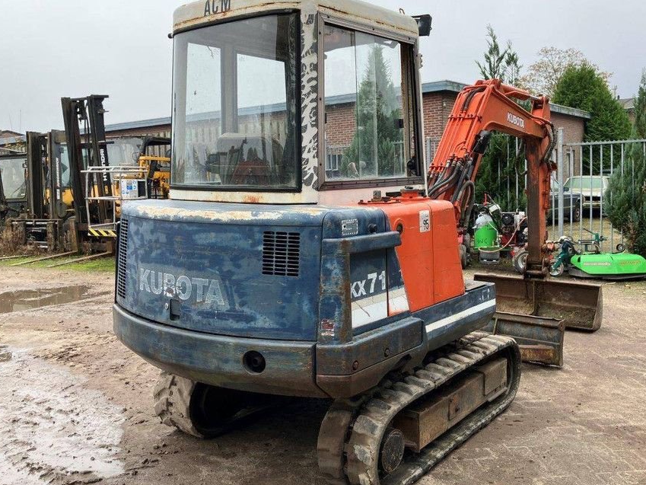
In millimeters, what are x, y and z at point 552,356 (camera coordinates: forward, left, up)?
(6392, -2118, -1052)

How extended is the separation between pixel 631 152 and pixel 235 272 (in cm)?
984

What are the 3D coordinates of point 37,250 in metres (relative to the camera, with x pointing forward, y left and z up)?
(16.66, 6.70, -0.18)

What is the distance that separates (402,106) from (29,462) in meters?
3.42

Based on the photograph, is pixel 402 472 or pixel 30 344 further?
pixel 30 344

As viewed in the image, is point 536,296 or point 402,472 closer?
point 402,472

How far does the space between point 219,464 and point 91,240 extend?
494 inches

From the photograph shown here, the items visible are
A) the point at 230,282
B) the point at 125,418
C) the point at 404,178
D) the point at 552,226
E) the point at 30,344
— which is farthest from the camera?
the point at 552,226

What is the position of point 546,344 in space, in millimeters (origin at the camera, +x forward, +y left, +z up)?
(6502, -2097, -955)

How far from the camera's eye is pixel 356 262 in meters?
3.67

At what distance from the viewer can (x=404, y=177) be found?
460 centimetres

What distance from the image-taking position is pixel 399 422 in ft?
14.3

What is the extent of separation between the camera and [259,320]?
366cm

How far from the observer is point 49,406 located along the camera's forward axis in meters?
5.82

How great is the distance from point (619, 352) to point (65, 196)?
14.3 m

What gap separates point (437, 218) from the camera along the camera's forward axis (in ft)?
14.7

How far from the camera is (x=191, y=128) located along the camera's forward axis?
430 centimetres

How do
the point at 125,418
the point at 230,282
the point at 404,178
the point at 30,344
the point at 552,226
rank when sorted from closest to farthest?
the point at 230,282, the point at 404,178, the point at 125,418, the point at 30,344, the point at 552,226

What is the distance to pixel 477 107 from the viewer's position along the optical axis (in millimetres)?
6426

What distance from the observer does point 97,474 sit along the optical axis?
449 cm

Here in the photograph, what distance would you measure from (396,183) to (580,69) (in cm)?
2852

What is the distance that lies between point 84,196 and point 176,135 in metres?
12.5

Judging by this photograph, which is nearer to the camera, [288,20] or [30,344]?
[288,20]
